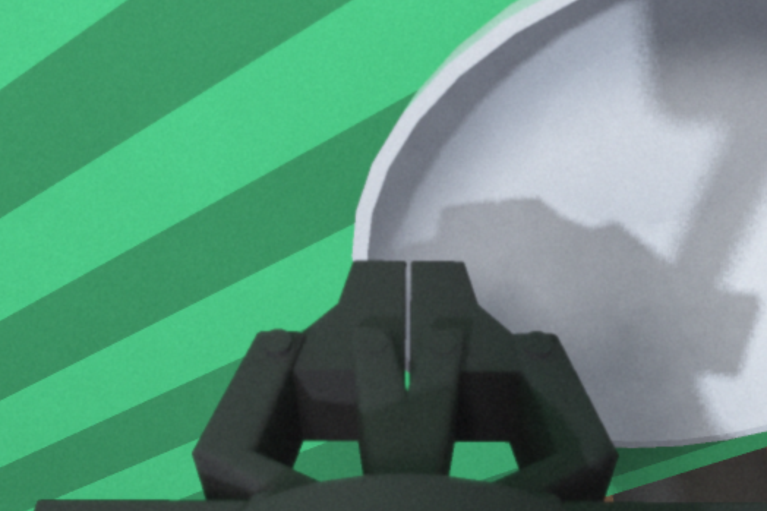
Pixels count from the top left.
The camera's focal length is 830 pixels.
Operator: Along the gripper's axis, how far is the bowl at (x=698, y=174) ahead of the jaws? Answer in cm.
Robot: 5.6cm
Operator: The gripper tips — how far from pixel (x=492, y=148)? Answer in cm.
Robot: 5.7cm
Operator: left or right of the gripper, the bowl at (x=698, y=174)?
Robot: right
